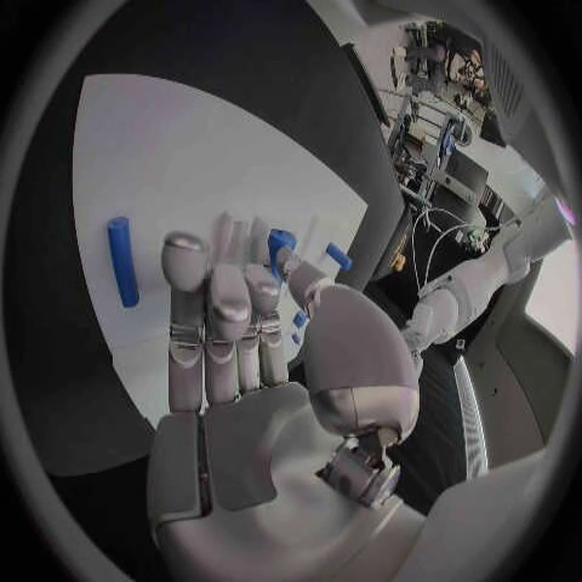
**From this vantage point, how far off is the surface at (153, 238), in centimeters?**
9.2 cm

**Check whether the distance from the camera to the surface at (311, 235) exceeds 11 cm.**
yep

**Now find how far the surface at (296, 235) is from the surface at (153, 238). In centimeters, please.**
14.8 cm

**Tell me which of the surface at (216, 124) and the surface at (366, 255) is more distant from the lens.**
the surface at (366, 255)

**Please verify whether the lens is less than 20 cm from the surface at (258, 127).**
yep

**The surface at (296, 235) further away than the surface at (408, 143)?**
nope

